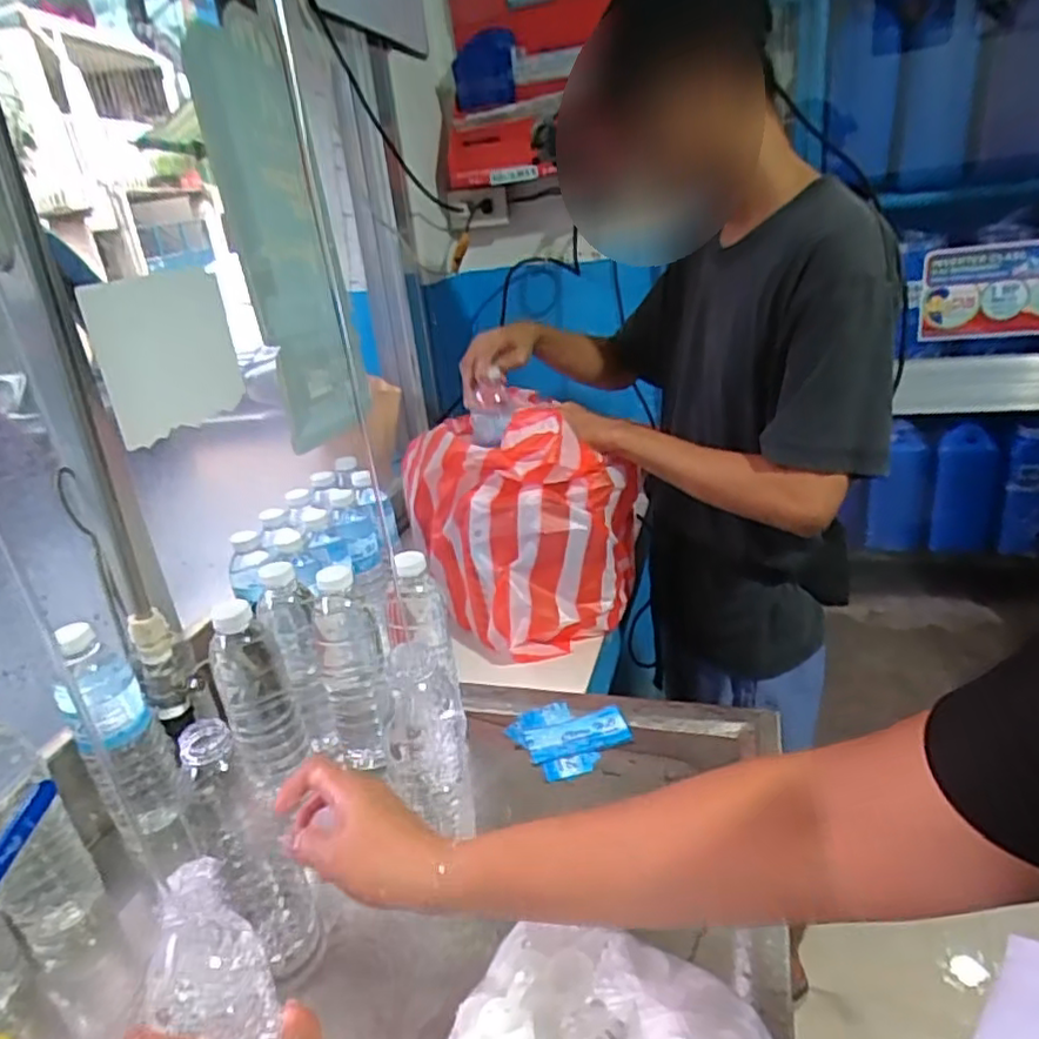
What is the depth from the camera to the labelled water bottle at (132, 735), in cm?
63.7
